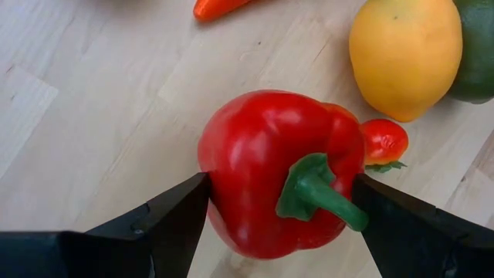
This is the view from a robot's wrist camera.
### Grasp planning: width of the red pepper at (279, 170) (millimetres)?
64

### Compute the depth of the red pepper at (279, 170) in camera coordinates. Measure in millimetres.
93

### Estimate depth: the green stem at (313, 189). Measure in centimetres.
9.0

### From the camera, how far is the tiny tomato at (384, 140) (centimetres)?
15.5

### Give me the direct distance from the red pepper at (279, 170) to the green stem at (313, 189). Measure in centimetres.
1.4

